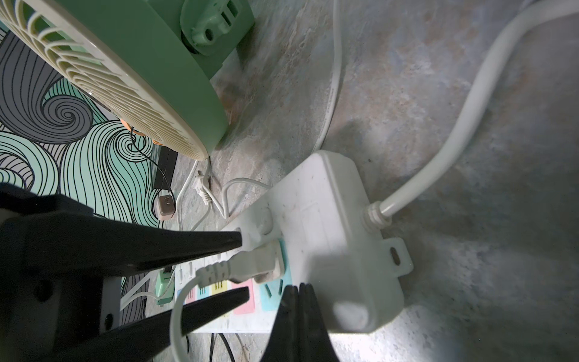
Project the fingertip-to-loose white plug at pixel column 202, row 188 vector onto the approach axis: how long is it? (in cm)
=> 20
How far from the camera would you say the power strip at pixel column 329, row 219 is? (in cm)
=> 9
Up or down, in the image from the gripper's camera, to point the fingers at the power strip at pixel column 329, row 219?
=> up
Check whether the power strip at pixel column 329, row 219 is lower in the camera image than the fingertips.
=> no
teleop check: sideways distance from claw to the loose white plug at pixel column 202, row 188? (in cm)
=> 14 left
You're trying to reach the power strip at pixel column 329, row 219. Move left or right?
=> right
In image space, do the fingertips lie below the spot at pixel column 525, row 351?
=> no
